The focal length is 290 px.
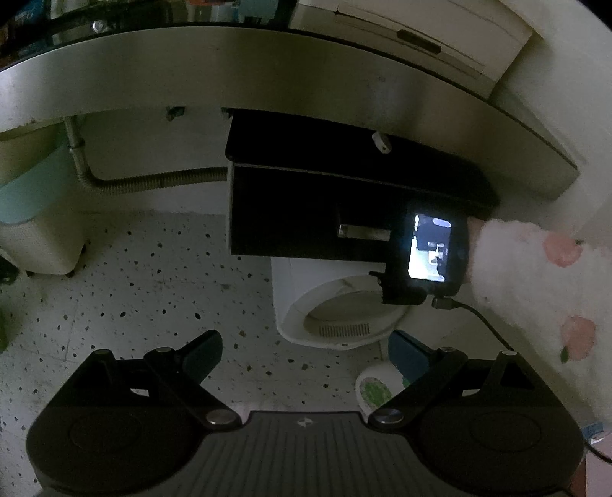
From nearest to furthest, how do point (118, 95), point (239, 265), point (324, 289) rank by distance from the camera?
point (118, 95) < point (324, 289) < point (239, 265)

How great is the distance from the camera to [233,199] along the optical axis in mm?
372

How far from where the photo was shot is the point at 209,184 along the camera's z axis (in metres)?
0.867

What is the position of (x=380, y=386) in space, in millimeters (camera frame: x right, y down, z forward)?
(181, 298, 635)

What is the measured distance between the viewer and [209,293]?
0.819 metres

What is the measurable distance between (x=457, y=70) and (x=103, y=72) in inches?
18.97

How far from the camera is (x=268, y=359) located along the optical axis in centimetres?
75.8

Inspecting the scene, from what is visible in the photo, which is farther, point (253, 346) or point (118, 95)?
point (253, 346)

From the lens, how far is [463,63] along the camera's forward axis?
325 millimetres

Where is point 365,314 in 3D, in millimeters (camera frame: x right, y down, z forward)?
(147, 123, 690)

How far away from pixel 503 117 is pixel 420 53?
0.701ft

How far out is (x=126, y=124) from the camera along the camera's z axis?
58.7cm

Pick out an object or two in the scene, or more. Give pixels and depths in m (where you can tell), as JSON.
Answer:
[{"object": "white bin", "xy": [337, 306], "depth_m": 0.643}, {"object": "pale container", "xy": [34, 229]}, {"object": "speckled floor", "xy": [134, 291], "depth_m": 0.756}, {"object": "black drawer", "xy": [306, 214], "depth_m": 0.404}, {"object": "white slipper", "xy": [373, 390], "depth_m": 0.657}, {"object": "silver bar handle", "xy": [363, 231], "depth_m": 0.411}]

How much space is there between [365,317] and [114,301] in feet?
2.411

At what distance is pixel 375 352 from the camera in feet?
2.720

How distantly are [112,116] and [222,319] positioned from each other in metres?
0.663

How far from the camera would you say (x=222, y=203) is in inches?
37.25

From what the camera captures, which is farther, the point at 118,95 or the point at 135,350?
the point at 135,350
